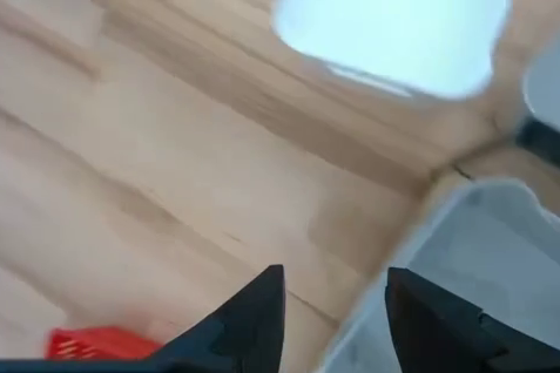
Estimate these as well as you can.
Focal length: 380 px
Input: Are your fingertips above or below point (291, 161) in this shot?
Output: In the shot, the fingertips are below point (291, 161).
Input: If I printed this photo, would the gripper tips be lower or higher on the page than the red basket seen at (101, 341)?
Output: In the photo, the gripper tips appear higher than the red basket seen at (101, 341).
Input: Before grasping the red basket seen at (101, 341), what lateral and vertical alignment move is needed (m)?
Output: Depth aside, aligning with the red basket needs a move of 0.183 m to the left and 0.159 m down.
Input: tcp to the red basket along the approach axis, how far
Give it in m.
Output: To be level with the red basket, the gripper must still advance 0.165 m.
